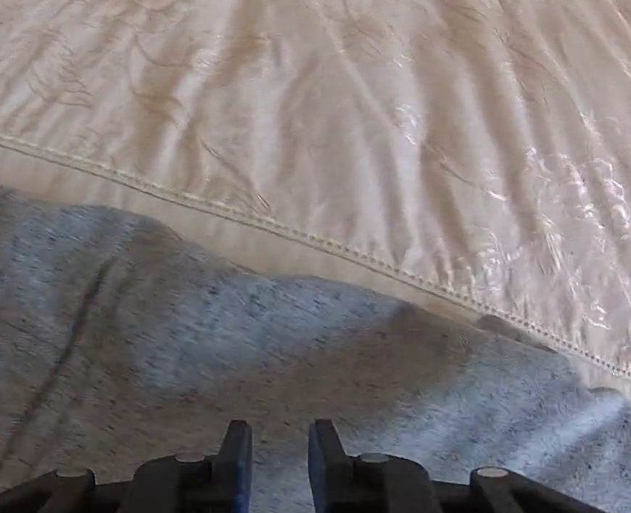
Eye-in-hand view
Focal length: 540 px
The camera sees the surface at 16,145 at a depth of 0.257 metres.
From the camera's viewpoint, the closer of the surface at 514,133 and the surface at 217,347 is the surface at 217,347.
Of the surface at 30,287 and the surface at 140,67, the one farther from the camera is the surface at 140,67.
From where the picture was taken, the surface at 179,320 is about 0.205 metres away.
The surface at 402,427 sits 0.212 metres from the camera.
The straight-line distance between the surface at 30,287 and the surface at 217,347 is 0.082 metres.
